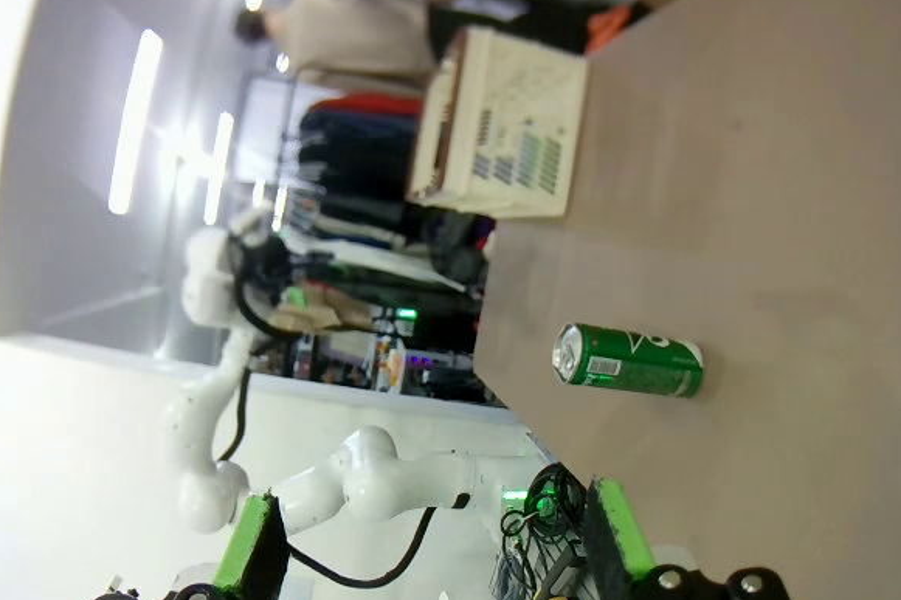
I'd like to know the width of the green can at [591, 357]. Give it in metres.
0.049 metres
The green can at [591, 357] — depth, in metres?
0.431 metres
